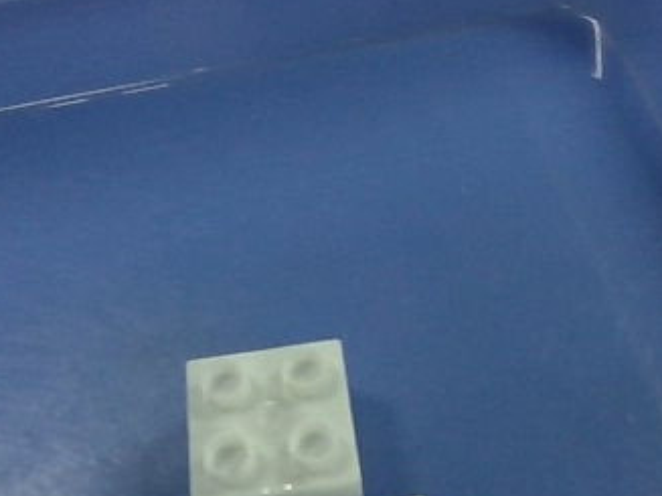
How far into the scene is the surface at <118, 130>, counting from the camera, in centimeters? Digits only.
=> 26
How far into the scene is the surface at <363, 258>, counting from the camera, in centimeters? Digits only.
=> 23
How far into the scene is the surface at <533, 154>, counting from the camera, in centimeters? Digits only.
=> 24
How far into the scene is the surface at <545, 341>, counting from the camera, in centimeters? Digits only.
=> 21
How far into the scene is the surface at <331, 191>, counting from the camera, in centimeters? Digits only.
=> 24
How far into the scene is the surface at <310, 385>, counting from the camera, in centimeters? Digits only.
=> 19
